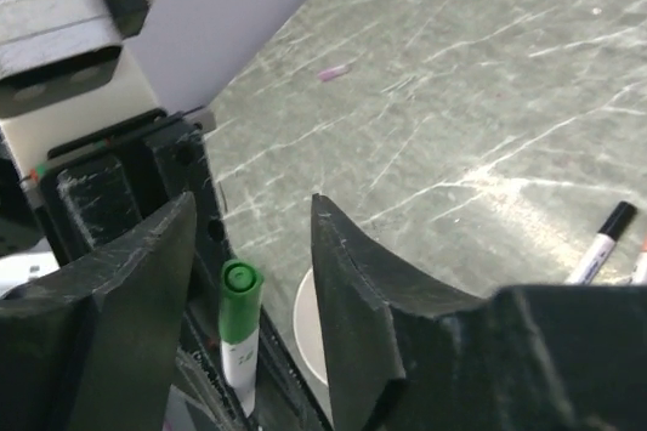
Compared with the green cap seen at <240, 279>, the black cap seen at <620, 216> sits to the right in the photo.
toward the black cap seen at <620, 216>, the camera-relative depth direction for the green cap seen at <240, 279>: farther
